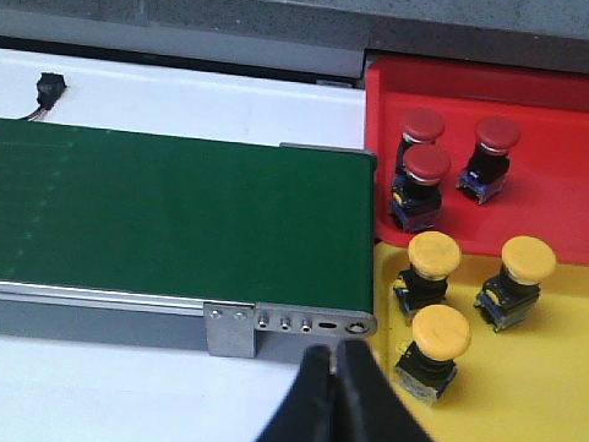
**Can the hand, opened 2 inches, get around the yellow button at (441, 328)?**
Yes

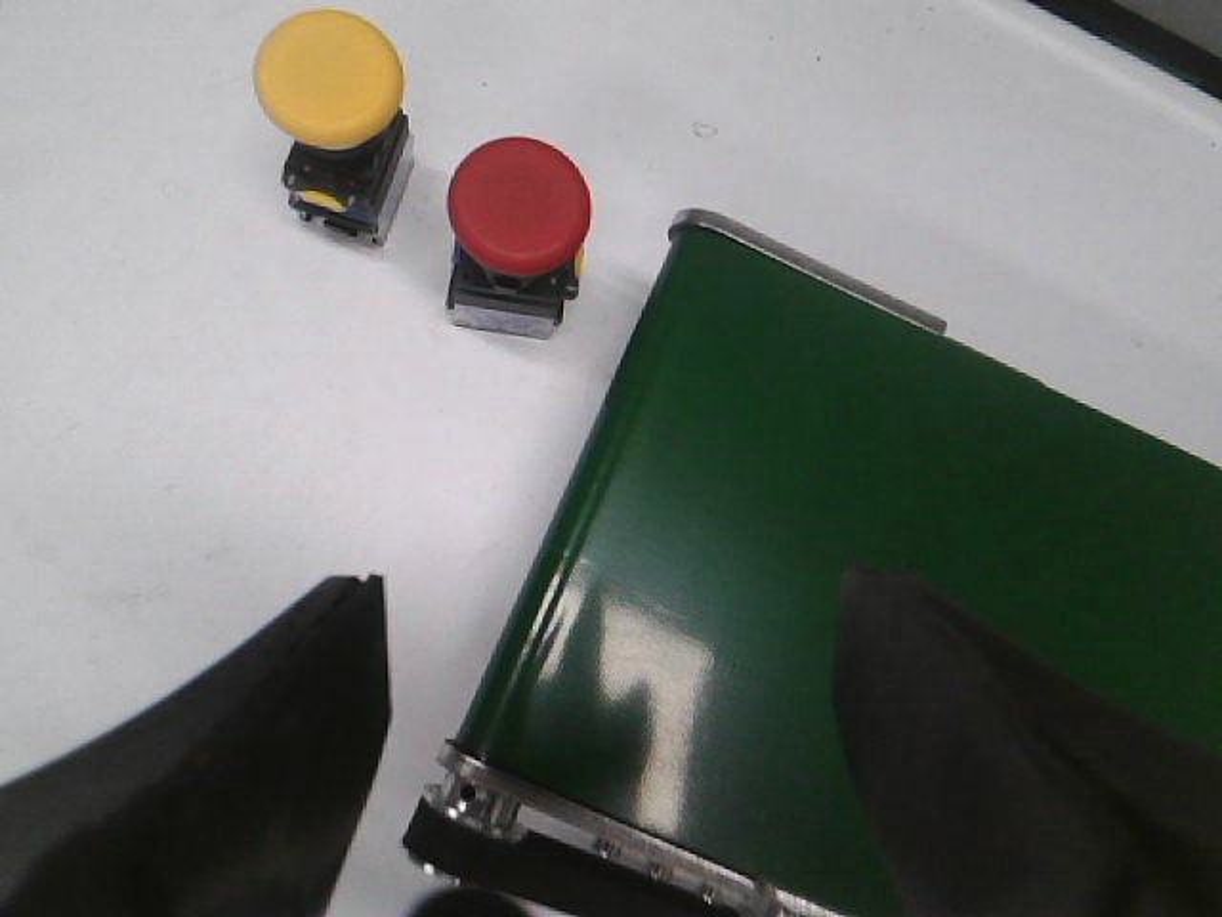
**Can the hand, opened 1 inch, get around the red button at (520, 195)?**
No

